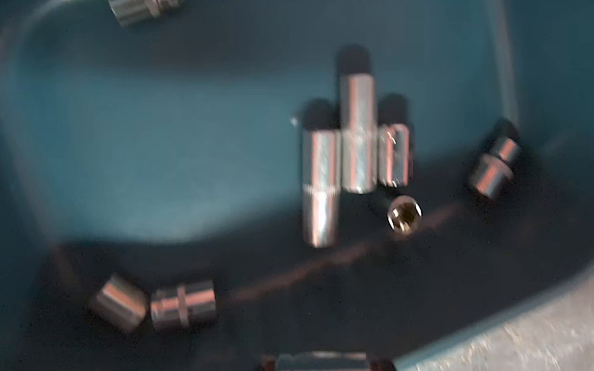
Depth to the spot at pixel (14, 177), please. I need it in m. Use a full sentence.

The estimated depth of the spot at pixel (14, 177) from the camera is 0.160 metres.

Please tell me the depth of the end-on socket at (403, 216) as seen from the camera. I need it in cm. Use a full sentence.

From the viewpoint of this photo, the end-on socket at (403, 216) is 17.9 centimetres away.

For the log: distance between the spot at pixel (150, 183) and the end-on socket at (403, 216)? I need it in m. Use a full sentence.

The real-world distance between the spot at pixel (150, 183) and the end-on socket at (403, 216) is approximately 0.109 metres.

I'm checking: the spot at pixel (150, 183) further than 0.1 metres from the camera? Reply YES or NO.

YES

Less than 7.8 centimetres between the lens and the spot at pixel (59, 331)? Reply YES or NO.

NO

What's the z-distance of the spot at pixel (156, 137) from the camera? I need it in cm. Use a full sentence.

In camera coordinates, the spot at pixel (156, 137) has a depth of 17.3 centimetres.

